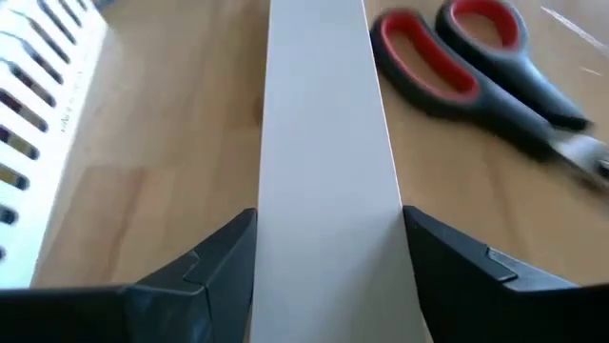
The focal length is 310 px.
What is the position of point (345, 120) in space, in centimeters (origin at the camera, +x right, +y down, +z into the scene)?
(1.6, -2.0, 11.7)

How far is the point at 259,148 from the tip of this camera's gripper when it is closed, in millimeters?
51

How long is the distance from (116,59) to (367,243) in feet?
0.575

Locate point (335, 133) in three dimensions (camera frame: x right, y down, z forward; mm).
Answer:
(12, -14, 114)

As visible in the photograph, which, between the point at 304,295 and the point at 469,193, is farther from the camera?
the point at 469,193

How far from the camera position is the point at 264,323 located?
0.084m

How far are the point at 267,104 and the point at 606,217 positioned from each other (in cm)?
13.1

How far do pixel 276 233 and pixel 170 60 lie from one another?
12.9 centimetres

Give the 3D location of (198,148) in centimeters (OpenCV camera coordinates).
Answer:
(-4.8, -1.1, 14.0)

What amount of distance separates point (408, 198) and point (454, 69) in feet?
0.212

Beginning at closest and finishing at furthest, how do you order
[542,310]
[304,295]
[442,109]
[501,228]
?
[542,310] < [304,295] < [501,228] < [442,109]

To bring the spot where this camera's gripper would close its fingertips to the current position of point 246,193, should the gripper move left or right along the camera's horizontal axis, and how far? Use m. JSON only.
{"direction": "left", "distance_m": 0.034}

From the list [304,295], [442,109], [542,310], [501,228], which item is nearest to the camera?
[542,310]

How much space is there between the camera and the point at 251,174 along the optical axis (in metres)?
0.131

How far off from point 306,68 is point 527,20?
0.411ft

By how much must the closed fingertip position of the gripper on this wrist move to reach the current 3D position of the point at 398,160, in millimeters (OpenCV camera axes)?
(29, -24, 19)

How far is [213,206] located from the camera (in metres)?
0.126

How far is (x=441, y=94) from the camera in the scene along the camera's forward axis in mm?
132

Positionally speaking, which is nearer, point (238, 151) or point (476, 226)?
point (476, 226)

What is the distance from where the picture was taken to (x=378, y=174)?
0.106 metres

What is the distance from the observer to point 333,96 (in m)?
0.124

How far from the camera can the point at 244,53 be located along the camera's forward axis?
0.168 m

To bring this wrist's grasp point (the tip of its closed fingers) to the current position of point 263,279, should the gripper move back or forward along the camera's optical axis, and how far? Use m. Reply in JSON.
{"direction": "back", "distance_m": 0.021}

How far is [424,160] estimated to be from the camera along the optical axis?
127 millimetres

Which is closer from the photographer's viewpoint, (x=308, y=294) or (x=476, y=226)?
(x=308, y=294)

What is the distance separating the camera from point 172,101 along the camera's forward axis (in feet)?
0.512

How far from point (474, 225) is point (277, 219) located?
0.239ft
